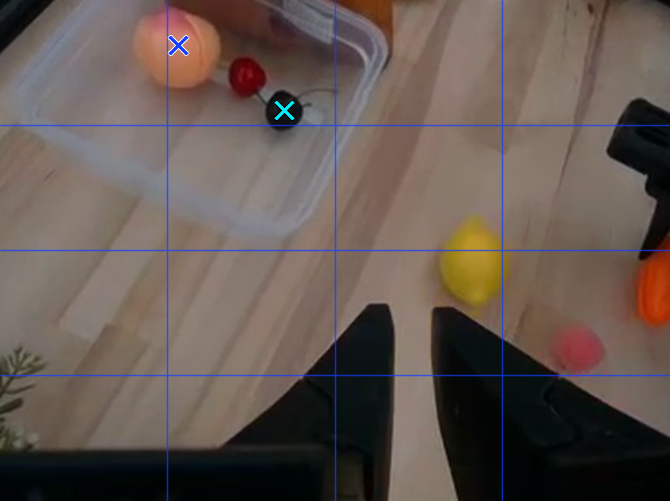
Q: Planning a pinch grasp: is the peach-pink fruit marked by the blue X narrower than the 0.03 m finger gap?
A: No.
